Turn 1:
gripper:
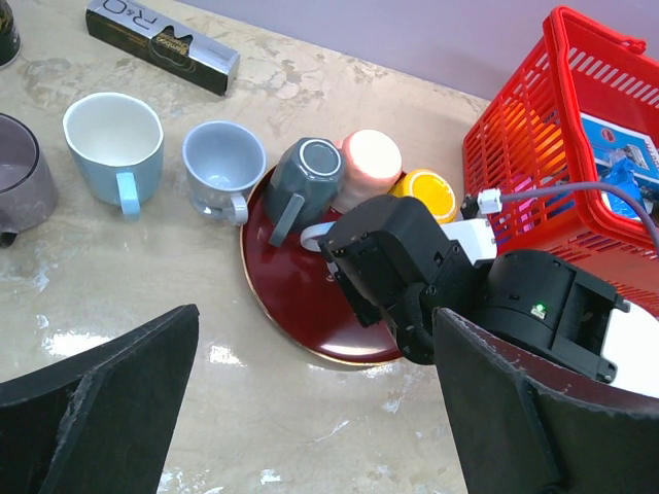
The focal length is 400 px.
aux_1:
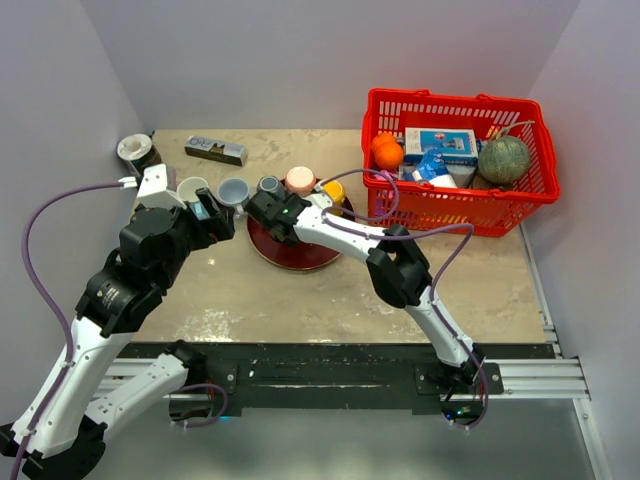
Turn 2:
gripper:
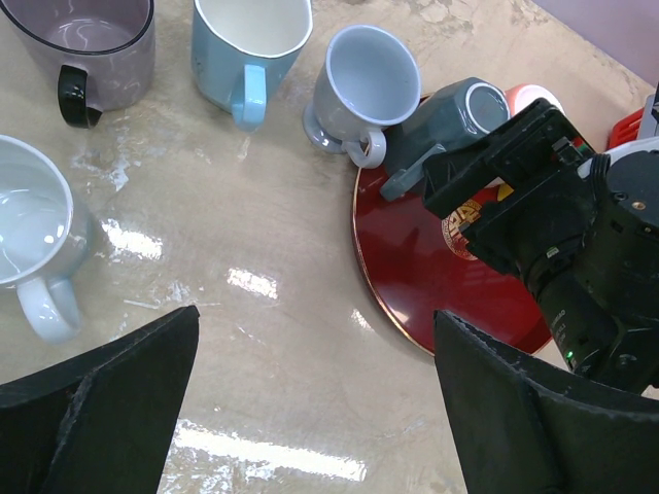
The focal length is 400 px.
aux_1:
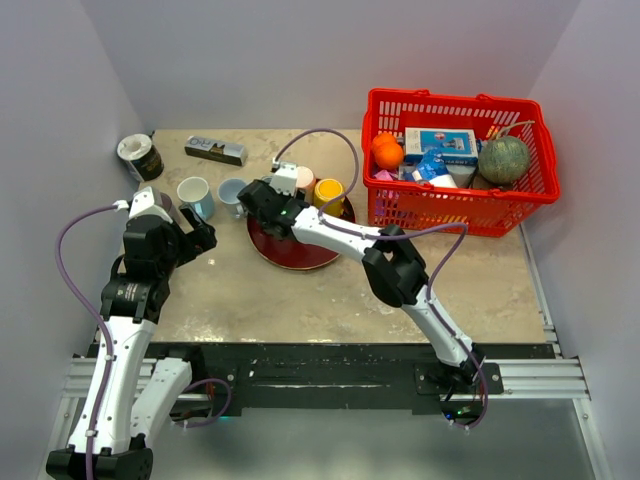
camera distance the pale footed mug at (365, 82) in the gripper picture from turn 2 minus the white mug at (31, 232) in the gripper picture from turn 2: 6.1 centimetres
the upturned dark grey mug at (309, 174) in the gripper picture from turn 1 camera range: 42.4 centimetres
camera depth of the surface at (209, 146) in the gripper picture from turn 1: 43.9 centimetres
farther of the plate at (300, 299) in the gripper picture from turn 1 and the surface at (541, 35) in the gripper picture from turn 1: The surface at (541, 35) in the gripper picture from turn 1
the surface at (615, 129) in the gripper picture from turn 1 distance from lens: 63.4 centimetres
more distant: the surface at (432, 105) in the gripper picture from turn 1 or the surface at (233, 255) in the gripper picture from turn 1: The surface at (432, 105) in the gripper picture from turn 1
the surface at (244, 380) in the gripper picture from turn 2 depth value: 33.8 centimetres
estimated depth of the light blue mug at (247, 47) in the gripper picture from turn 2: 27.8 centimetres
